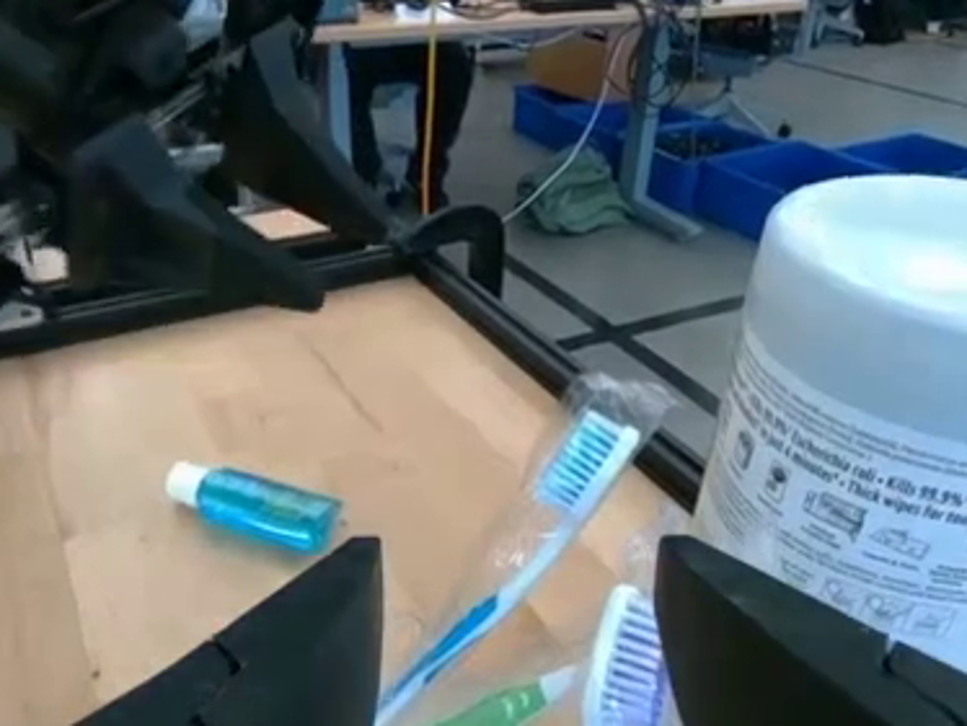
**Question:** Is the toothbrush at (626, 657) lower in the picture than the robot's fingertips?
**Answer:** yes

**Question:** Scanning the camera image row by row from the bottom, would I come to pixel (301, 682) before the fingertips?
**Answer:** yes

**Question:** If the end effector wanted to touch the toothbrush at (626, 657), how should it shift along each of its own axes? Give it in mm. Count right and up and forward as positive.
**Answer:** (29, -53, 54)

